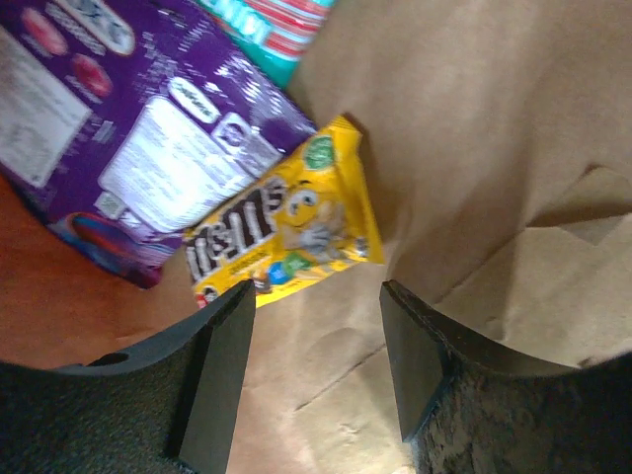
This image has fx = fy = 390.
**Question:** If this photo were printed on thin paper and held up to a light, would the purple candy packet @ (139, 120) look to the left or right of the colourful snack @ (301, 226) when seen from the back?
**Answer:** right

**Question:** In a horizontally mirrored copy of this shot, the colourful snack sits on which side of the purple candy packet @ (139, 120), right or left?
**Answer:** left

